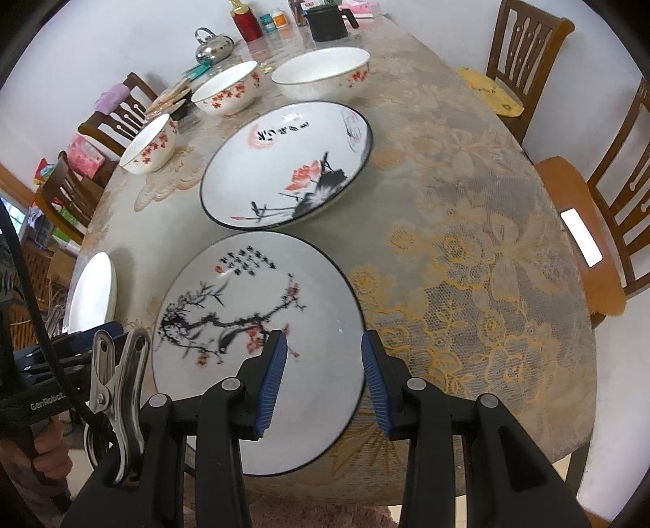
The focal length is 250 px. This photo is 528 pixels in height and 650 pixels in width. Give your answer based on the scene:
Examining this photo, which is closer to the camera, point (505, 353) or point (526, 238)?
point (505, 353)

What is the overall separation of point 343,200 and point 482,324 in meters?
0.154

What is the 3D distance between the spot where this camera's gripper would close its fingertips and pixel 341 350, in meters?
0.030

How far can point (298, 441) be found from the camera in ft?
0.425

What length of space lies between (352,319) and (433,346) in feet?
0.204

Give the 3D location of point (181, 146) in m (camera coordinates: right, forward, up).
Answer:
(-0.259, 0.354, 0.227)

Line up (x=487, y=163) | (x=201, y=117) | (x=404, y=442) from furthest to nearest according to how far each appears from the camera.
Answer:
(x=201, y=117), (x=487, y=163), (x=404, y=442)

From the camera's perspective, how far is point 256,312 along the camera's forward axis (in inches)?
7.29

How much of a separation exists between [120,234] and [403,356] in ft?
1.457

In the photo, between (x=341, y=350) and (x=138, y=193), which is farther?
(x=138, y=193)

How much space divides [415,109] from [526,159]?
0.146 metres

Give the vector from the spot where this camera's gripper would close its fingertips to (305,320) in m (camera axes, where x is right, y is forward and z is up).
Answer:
(-0.016, 0.044, 0.003)

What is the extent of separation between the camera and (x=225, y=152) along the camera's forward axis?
9.88 inches

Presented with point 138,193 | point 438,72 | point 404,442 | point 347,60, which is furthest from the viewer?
point 138,193

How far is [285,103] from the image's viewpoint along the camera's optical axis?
1.028 ft

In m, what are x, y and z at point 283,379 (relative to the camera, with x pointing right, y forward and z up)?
(-0.030, 0.162, -0.075)

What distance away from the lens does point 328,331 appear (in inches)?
6.51

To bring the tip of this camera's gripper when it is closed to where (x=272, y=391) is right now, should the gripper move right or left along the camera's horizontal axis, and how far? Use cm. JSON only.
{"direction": "left", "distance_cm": 2.0}

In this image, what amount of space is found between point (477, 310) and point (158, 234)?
358mm

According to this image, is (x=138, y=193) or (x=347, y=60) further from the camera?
(x=138, y=193)

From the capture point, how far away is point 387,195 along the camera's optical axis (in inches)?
8.16

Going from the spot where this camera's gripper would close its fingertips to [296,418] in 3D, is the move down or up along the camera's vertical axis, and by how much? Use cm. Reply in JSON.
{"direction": "down", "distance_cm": 6.1}

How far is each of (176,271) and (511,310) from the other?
1.032ft

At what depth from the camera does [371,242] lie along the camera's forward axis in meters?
0.195

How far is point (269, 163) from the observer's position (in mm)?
249

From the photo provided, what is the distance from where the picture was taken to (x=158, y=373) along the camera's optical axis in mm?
162

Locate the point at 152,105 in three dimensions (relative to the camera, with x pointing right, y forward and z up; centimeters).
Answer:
(-53.7, 50.1, 51.7)
